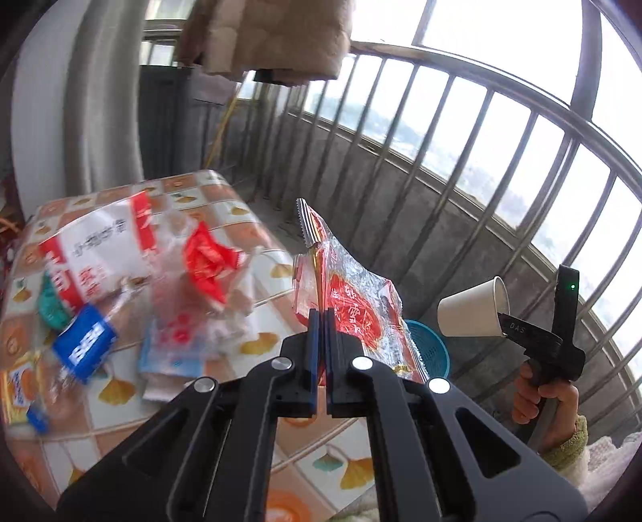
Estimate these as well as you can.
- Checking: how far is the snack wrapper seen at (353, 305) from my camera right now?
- 14.8cm.
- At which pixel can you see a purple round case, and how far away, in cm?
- I don't see any purple round case in this image.
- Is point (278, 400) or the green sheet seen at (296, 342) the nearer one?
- This image doesn't seem to have a green sheet in it.
